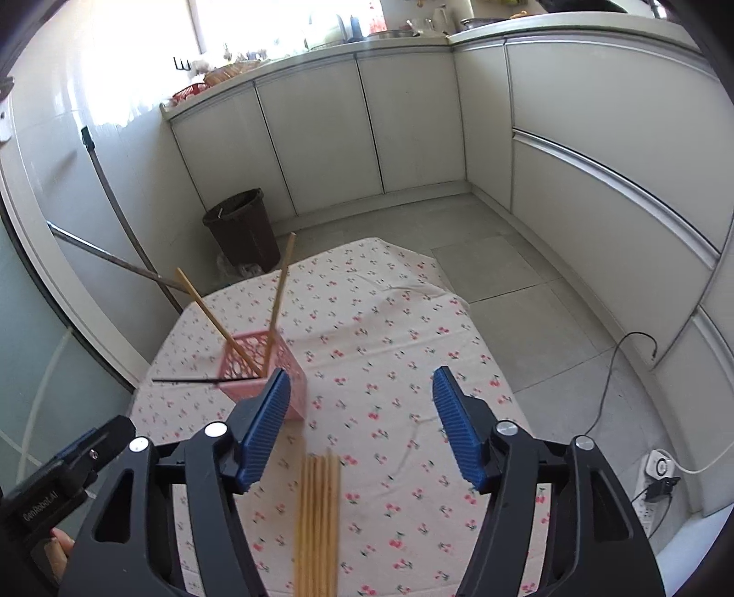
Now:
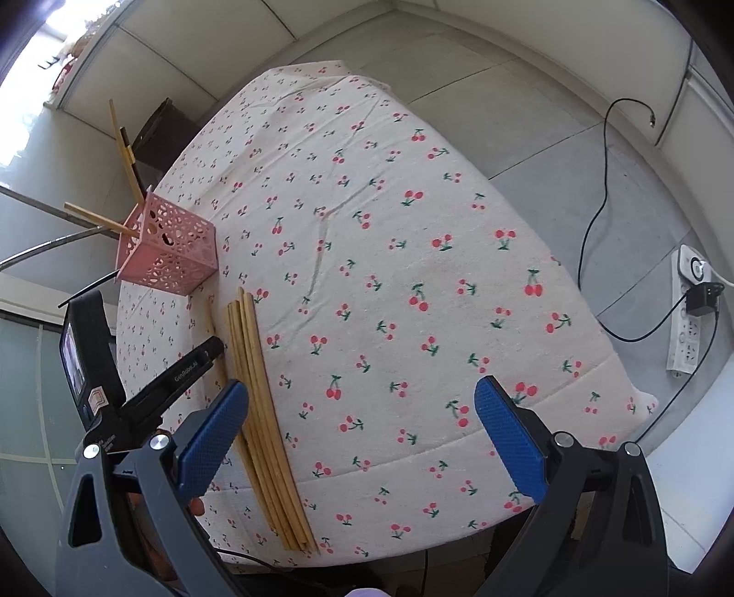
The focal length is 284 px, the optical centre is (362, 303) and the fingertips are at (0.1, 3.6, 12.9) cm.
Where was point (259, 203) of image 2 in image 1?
[359, 383]
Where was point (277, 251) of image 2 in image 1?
[371, 433]
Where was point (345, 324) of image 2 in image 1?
[417, 502]
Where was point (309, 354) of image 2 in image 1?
[383, 515]
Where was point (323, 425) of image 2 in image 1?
[379, 562]
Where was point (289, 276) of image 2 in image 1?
[378, 457]
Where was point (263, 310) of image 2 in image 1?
[348, 473]
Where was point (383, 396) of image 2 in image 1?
[433, 550]
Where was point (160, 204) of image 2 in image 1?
[282, 346]
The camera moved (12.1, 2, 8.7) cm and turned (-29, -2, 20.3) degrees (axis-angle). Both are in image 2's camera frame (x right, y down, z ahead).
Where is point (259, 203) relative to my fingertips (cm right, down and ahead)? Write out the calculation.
Match in image 1: (359, 383)
Lens distortion: too large to triangulate
Depth by eye ~ 27.2 cm
Right of the camera ~ -10.8 cm
Down from the camera ~ -10.6 cm
Offset = (right, down, depth) - fingertips = (-10.8, -10.6, 27.2) - (0.1, 3.6, 12.9) = (-10.9, -14.2, 14.3) cm
Between the fingers? no
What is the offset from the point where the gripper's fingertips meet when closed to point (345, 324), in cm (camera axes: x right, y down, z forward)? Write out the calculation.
Match in image 1: (417, 502)
Lens distortion: too large to triangulate
Depth by eye ~ 20.3 cm
Right of the camera = (x - centre x) * depth / focal length = (345 - 362) * 20.3 / 284 = -1.2 cm
Down from the camera = (y - centre y) * depth / focal length = (324 - 303) * 20.3 / 284 = 1.5 cm
Offset = (right, down, depth) - fingertips = (-1.2, 1.5, 20.3) - (0.1, 3.6, 12.9) = (-1.3, -2.1, 7.4) cm
Between the fingers? no
